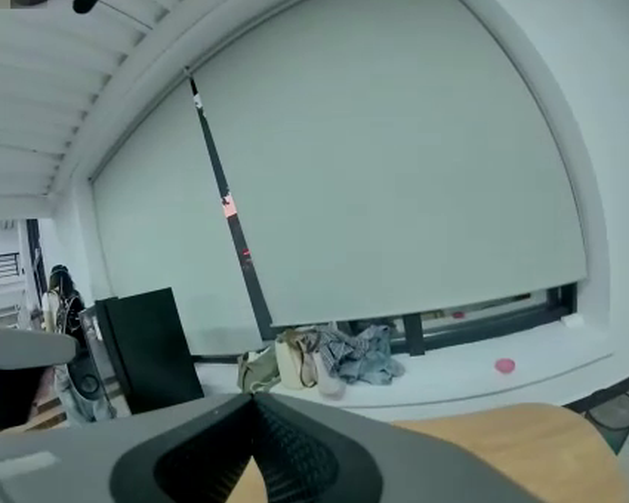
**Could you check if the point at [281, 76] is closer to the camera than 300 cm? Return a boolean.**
true

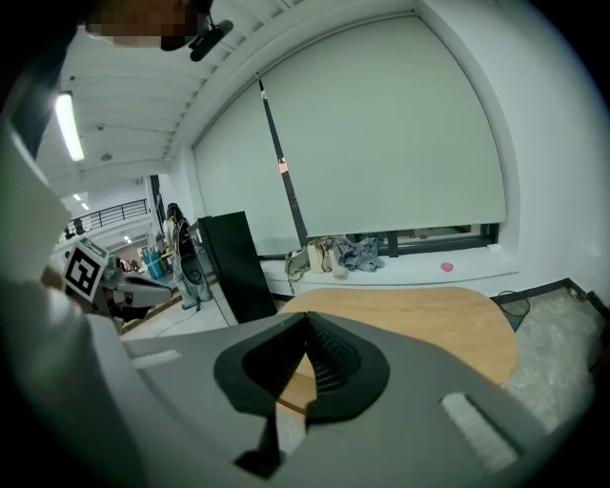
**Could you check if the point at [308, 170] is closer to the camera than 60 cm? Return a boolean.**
false

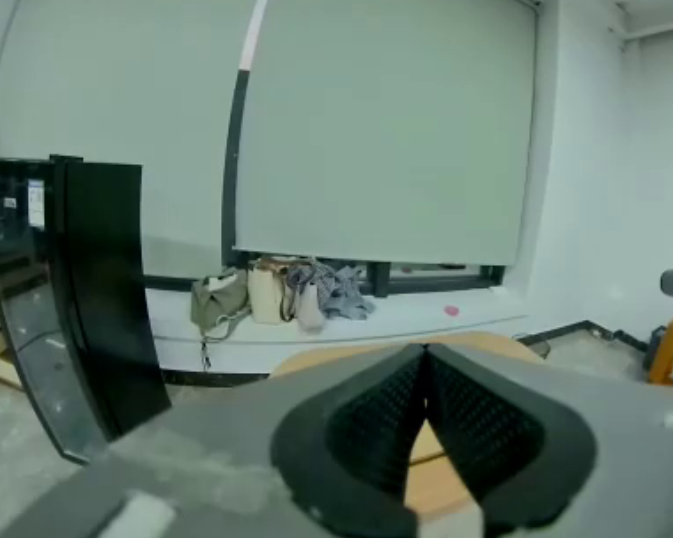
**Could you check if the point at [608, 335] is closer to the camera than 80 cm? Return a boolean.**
false

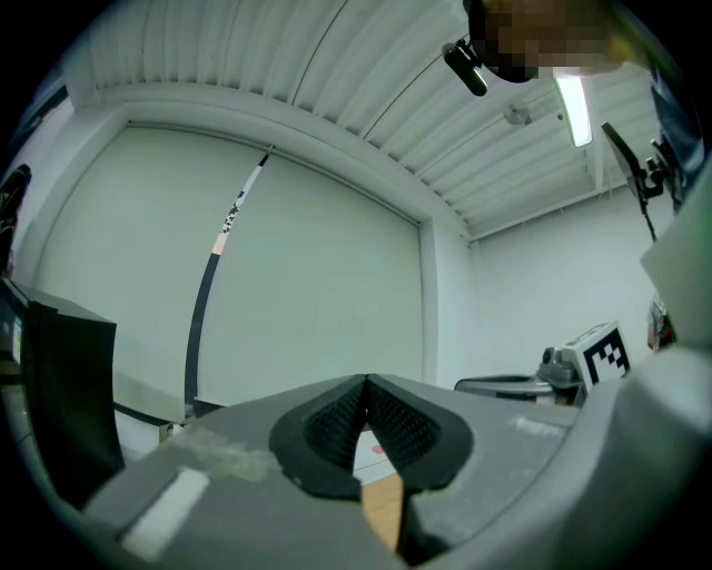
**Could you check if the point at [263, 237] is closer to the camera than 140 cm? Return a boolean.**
true

